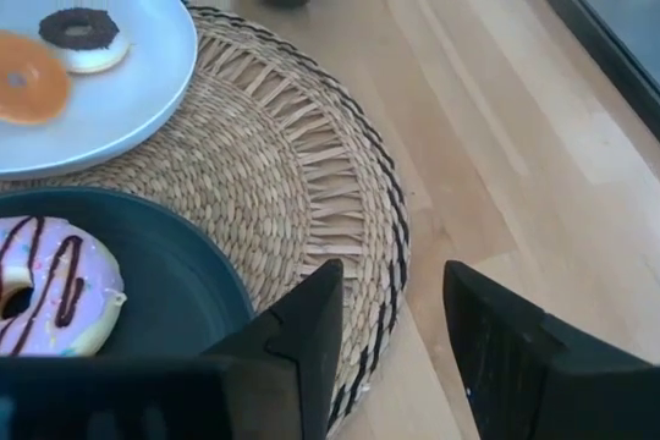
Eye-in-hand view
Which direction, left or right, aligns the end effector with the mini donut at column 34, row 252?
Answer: left
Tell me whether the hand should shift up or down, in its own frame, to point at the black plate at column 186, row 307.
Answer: down
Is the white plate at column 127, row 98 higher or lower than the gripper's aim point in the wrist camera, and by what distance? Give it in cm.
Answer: up by 3.8 centimetres
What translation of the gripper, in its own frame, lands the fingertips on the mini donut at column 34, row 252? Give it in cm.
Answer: left by 16.0 centimetres; down by 2.2 centimetres; forward by 6.7 centimetres
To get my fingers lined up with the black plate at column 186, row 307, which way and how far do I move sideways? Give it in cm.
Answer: left by 10.3 centimetres
